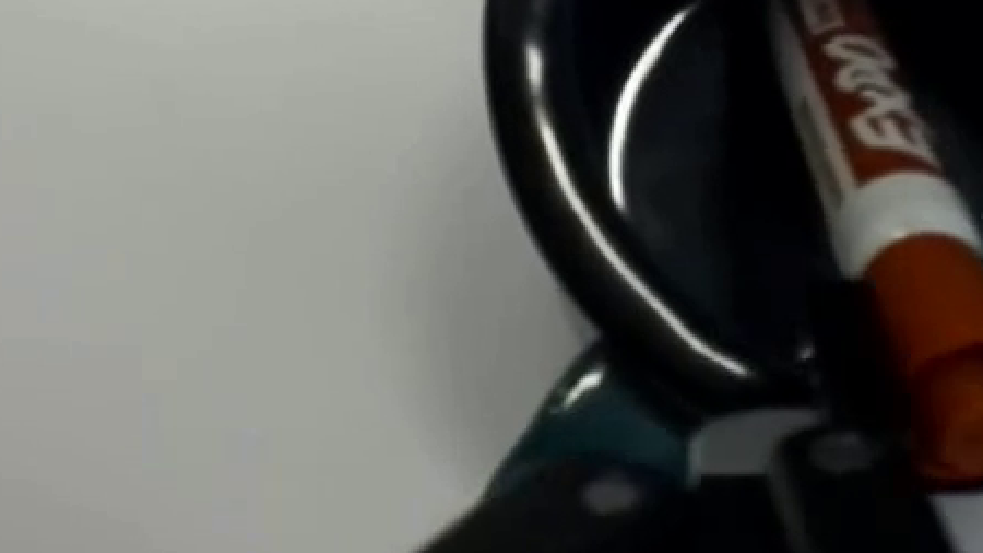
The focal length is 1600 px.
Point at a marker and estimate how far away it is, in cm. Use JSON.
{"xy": [973, 361], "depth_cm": 16.7}
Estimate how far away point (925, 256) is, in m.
0.179
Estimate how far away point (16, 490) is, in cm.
26.0
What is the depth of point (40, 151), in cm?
27.0
